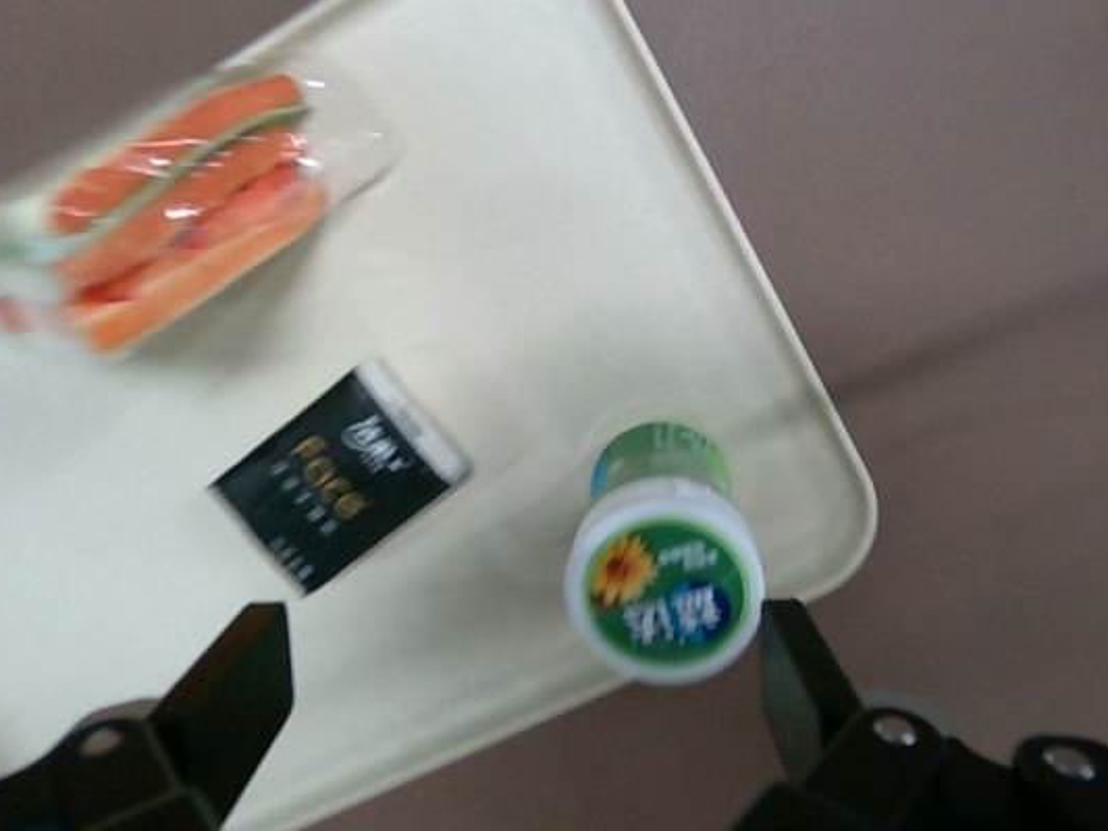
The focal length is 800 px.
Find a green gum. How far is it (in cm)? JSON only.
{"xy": [668, 578], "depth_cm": 20.9}
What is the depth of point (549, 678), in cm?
31.5
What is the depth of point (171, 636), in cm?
32.6
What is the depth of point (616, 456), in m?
0.27
